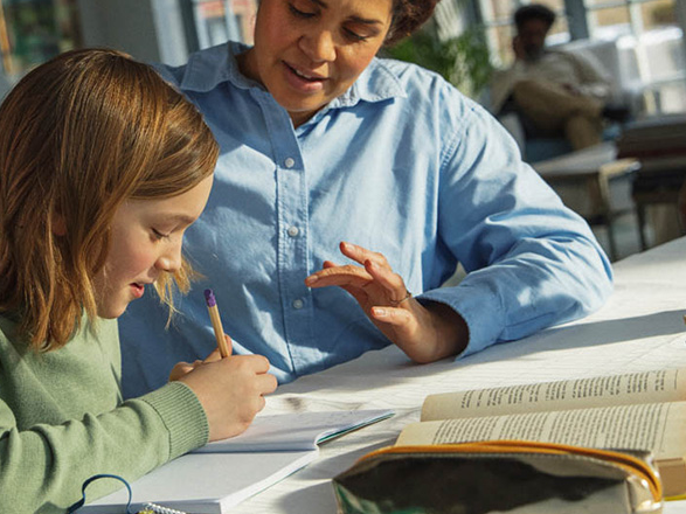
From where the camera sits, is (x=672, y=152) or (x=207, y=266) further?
(x=672, y=152)

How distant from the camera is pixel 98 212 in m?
1.09

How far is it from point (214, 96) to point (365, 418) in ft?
2.17

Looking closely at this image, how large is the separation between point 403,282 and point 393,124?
0.27 meters

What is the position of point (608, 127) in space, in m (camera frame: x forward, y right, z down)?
(7.06, 1.57, -0.77)

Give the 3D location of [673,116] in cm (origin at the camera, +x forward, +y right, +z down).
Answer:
(470, 130, -55)

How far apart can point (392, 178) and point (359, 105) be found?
0.38 ft

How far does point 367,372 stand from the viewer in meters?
1.42

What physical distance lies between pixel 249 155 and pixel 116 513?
0.72m

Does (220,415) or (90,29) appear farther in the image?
(90,29)

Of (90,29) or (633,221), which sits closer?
(633,221)

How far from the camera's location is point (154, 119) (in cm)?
112

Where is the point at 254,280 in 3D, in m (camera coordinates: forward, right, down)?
(1.55, -0.12, 0.03)

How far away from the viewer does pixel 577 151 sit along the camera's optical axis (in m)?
6.66

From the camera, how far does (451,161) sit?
1663 millimetres

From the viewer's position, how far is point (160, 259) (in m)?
1.16

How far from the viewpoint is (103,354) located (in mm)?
1222

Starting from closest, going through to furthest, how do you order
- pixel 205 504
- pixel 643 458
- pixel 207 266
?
pixel 643 458 → pixel 205 504 → pixel 207 266

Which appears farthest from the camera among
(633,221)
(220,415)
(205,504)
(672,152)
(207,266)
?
(633,221)

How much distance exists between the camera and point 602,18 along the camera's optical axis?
8.38 metres

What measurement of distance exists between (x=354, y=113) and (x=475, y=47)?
5.86 metres

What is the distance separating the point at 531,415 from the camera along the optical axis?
955mm

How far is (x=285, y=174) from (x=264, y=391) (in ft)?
1.63
